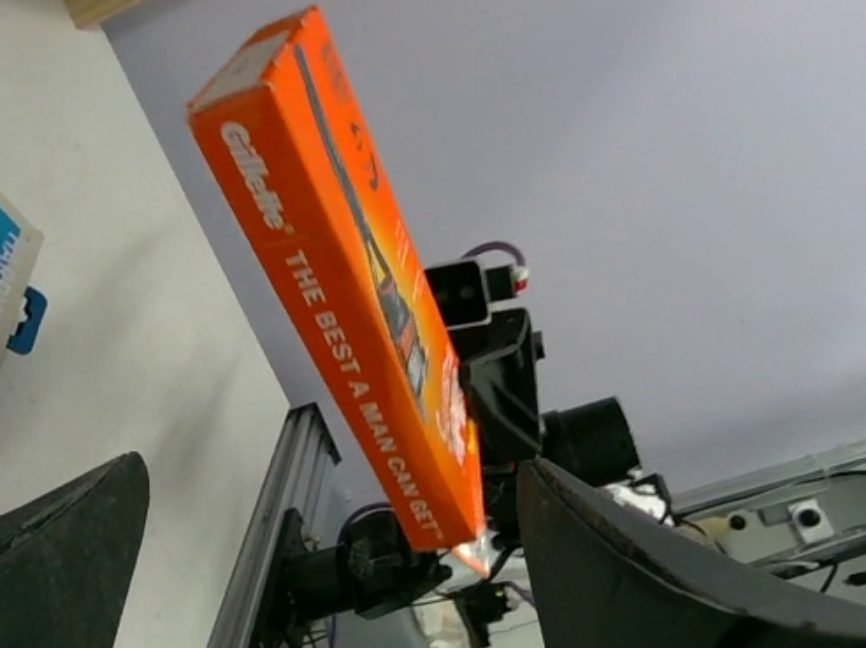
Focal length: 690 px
Estimate the straight-line distance from the gripper tips to the orange pack. [millimetres] Roughly is fine. Reply in plain English.
The separation between the fingertips and the orange pack measures 84 mm.
